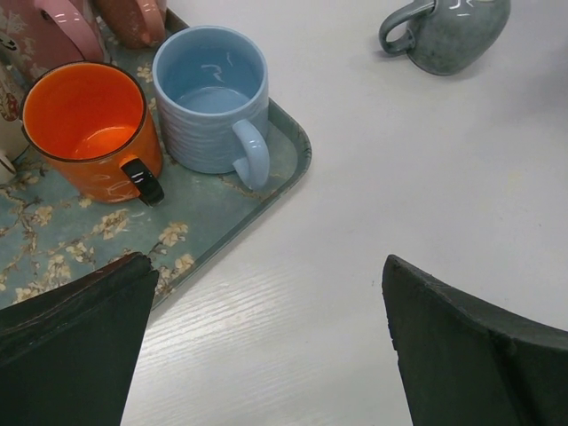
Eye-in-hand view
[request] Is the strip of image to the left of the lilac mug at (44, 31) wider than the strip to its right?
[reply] no
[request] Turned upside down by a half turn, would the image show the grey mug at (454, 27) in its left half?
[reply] yes
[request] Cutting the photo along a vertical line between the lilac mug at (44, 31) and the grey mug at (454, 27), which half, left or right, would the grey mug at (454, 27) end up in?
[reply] right
